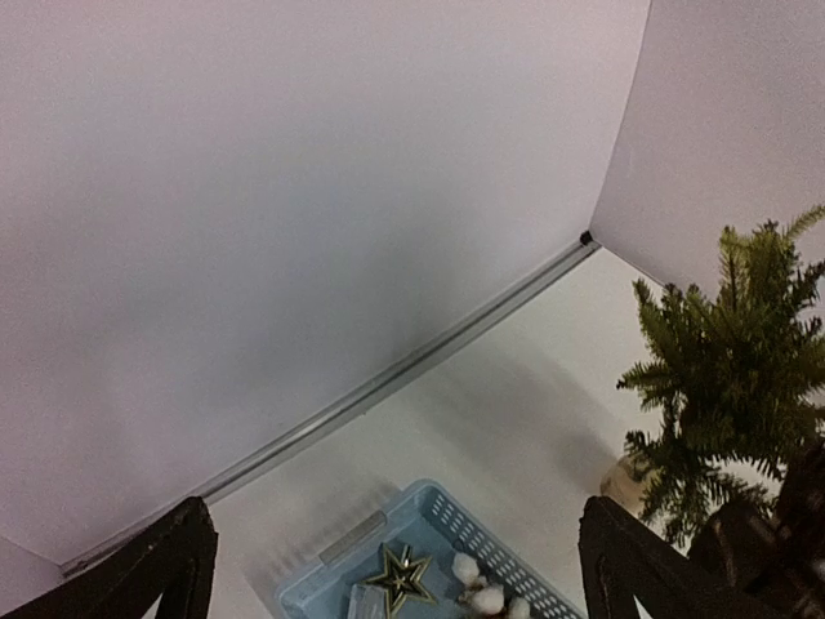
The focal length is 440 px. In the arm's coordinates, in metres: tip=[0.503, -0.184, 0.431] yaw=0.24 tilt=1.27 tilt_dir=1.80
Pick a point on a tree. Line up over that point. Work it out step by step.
Tree: at (735, 373)
Where the gripper would land: below the picture
Offset right in the picture: about 0.249 m
Offset up in the picture: about 0.120 m
Picture right, in the arm's axes = (cos(yaw), sin(yaw)) = (cos(0.24), sin(0.24)) = (0.971, 0.238)
Picture up, in the arm's axes = (-sin(yaw), cos(yaw)) = (-0.238, 0.971)
Move = offset right * picture right + offset up * picture up = 0.249 * (0.971, 0.238) + 0.120 * (-0.238, 0.971) = (0.213, 0.176) m
Goal = tip + move = (0.503, -0.184) + (0.213, 0.176) = (0.716, -0.008) m
Length of the move = sqrt(0.213^2 + 0.176^2) = 0.276 m
Lined up before the move (within 0.02 m)? 0.276 >= 0.02, so no
